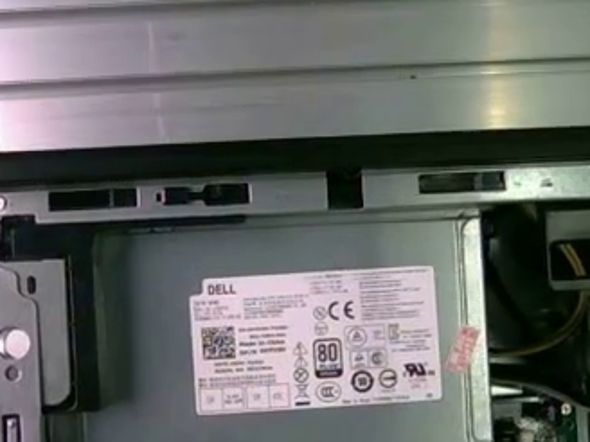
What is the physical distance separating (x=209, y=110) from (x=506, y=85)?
162 mm

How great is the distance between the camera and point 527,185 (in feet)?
0.733

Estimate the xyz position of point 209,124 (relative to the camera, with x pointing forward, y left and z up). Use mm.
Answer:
(385, 46, 51)

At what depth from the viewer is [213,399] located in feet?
0.720

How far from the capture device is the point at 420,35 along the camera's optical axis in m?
0.398

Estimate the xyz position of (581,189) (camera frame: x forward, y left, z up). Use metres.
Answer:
(0.224, -0.088, 0.009)

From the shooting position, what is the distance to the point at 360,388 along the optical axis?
8.79 inches

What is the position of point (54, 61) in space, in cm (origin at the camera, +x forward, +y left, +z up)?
(38.2, 12.9, 8.5)

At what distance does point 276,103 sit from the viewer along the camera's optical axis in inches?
15.33

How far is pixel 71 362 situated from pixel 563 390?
0.859 feet

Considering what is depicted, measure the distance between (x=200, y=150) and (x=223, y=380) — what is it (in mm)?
72

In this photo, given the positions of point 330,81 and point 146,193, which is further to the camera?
point 330,81

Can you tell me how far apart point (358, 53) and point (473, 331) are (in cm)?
21.1

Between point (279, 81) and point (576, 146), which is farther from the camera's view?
point (279, 81)

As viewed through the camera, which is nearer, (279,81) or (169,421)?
(169,421)

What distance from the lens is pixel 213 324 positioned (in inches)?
8.72

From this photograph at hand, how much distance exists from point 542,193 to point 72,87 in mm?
259

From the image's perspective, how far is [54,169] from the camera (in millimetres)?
210

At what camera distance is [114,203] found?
214 millimetres

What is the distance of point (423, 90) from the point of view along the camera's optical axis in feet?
1.299
